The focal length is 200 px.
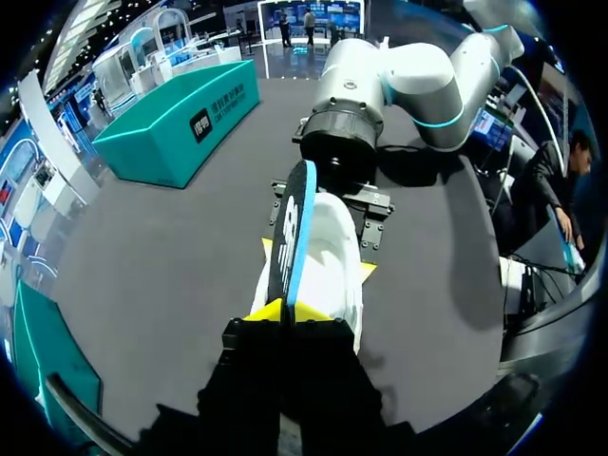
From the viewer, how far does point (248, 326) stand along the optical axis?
82 mm

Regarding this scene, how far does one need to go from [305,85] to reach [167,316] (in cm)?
74.1

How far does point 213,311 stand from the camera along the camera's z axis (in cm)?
21.8

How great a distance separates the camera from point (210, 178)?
33.9 centimetres

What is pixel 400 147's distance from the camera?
373 millimetres

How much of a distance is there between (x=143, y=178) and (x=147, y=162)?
76 mm

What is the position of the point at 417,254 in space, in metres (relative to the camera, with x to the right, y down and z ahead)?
(0.170, 0.038, 0.246)

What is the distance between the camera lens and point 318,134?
14.5 centimetres

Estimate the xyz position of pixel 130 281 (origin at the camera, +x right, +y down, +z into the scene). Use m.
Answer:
(-0.270, 0.088, 0.234)

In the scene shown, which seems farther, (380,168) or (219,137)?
(219,137)

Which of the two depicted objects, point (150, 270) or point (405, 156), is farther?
point (405, 156)

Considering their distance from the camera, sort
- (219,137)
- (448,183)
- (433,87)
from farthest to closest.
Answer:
(219,137), (448,183), (433,87)

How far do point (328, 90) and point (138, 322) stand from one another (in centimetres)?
40.8

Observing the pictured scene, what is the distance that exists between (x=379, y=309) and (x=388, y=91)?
28.9 centimetres

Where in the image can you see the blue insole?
(290, 224)

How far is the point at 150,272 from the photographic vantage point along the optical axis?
0.244 metres

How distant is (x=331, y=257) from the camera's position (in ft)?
0.578

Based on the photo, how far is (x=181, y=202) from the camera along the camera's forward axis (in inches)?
12.27
